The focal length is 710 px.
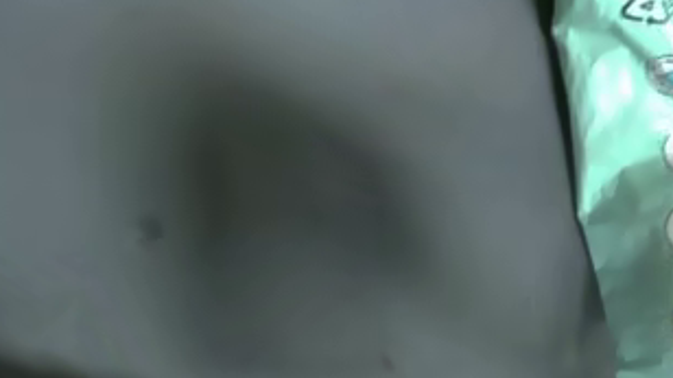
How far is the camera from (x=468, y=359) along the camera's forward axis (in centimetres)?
16.6

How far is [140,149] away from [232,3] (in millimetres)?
34

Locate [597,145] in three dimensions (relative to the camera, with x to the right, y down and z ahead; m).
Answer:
(0.058, -0.010, 0.155)

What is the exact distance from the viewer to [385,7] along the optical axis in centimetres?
15.1

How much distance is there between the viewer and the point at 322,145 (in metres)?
0.152

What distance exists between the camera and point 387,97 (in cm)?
15.4

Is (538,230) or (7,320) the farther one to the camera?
(538,230)

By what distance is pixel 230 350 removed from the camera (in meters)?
0.153

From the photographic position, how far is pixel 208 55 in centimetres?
14.5

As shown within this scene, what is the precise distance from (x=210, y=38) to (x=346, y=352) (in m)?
0.074

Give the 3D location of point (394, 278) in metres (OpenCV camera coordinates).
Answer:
(0.013, 0.020, 0.159)

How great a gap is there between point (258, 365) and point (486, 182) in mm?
65

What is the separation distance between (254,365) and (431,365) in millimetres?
41

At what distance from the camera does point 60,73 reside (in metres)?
0.139

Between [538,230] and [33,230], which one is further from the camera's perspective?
[538,230]

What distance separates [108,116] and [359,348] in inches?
2.86

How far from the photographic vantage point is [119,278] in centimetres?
14.6

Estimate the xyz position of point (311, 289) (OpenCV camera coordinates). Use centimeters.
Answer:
(-0.5, 2.2, 15.5)

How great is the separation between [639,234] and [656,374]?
0.030m

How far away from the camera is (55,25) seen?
138 mm
